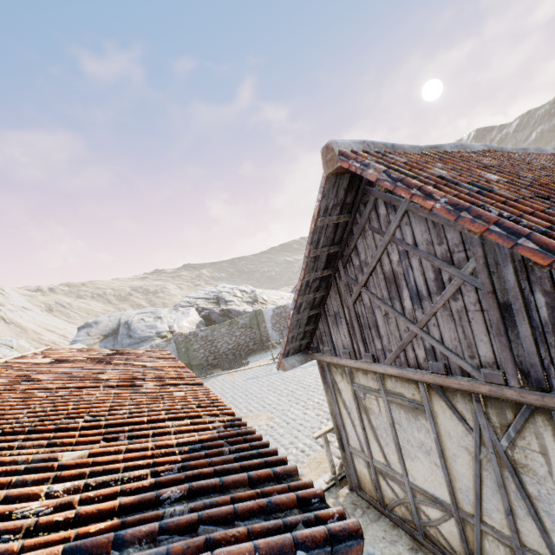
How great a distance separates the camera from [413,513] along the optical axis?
4.55 meters

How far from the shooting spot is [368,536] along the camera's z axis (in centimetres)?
485

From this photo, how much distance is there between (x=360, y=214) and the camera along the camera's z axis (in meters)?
3.88

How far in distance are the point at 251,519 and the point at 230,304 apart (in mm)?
27761

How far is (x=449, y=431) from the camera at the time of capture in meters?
3.66

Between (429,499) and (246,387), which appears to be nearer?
(429,499)

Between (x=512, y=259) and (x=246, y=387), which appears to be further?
(x=246, y=387)

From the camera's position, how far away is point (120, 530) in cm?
160

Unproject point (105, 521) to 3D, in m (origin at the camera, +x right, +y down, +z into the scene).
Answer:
(-1.04, 1.47, 1.67)

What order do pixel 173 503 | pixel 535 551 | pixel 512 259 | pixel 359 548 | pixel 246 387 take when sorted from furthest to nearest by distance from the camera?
pixel 246 387
pixel 535 551
pixel 512 259
pixel 173 503
pixel 359 548

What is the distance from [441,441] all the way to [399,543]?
2317mm

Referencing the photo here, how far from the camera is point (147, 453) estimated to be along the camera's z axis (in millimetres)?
2449

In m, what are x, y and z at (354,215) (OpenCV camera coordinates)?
(1.08, -0.88, 3.92)

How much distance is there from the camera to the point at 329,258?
14.2ft

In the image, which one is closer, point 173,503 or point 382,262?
point 173,503

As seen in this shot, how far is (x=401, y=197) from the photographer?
3283mm

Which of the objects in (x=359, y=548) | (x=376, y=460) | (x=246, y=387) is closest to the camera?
(x=359, y=548)

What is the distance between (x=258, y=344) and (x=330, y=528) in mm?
20986

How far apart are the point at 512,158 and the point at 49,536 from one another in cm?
650

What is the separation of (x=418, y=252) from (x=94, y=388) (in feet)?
18.1

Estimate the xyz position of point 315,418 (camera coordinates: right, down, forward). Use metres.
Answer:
(1.27, 4.74, 9.34)

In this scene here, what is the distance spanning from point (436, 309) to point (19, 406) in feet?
17.2

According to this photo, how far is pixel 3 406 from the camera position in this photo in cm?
357
